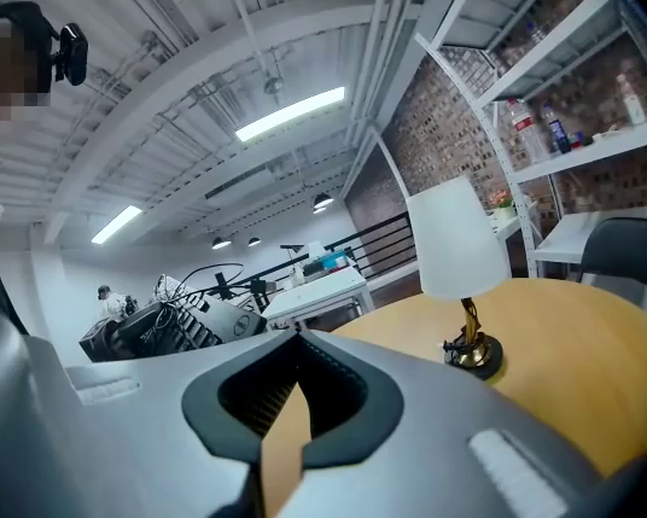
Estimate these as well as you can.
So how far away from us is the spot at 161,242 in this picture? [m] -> roughly 3.833 metres
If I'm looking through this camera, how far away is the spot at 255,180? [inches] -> roughly 124.9 inches
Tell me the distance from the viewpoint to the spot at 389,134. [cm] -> roughly 256.1 centimetres
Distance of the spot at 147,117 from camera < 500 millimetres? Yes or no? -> no
